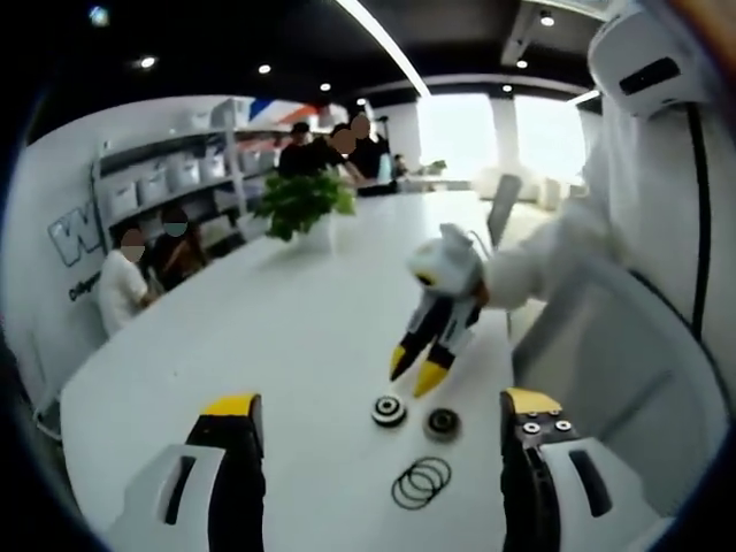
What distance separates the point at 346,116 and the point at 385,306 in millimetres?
5010

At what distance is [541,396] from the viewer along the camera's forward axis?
8.4 cm

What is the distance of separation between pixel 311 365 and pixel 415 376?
0.542 ft

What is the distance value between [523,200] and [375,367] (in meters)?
5.156

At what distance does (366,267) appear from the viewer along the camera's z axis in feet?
2.228

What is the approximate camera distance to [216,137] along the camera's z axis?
1794 mm

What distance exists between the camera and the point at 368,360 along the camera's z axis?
362 mm

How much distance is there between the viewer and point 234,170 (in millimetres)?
1914

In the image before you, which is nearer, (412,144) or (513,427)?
(513,427)

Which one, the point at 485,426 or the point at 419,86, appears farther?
the point at 419,86

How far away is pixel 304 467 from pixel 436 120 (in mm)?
5394

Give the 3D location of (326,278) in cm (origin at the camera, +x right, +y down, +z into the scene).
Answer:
(-13.4, -0.6, 64.9)

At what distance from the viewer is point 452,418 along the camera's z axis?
23.1 cm

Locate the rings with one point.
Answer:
[421,482]

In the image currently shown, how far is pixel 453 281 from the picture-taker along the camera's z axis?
0.852 ft

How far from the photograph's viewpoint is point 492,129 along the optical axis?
147.65 inches

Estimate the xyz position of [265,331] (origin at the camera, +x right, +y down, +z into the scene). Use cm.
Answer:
(-22.8, 10.4, 46.1)

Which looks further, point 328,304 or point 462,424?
point 328,304
